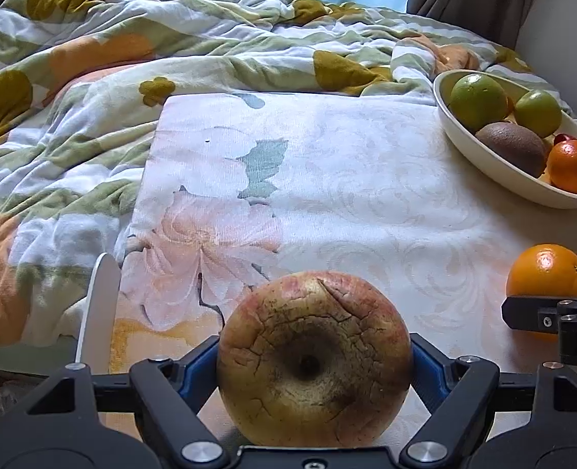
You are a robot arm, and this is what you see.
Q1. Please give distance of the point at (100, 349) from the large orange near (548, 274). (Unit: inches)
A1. Just about 8.7 inches.

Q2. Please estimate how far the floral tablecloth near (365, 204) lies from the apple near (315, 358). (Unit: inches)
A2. I get 6.0 inches.

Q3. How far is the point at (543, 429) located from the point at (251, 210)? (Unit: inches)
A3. roughly 7.8 inches

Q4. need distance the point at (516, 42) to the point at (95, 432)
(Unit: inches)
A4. Roughly 64.5 inches in a straight line.

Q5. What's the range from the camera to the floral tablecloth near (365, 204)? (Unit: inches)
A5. It's about 9.6 inches away.

